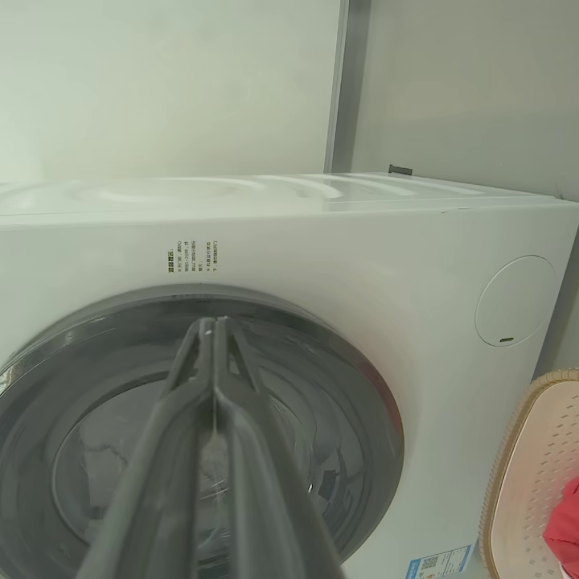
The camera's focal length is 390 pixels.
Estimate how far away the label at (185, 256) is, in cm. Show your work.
Actual size ≈ 5.0 cm
Edge pixels: (166, 256), (218, 256)
Size in pixels = 218 − 166 = 52 px
Distance from the camera = focal length × actual size ÷ size in pixels = 390 × 5.0 ÷ 52 = 37.5 cm
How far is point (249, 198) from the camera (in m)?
0.481
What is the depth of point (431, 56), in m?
0.682
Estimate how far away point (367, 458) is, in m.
0.461
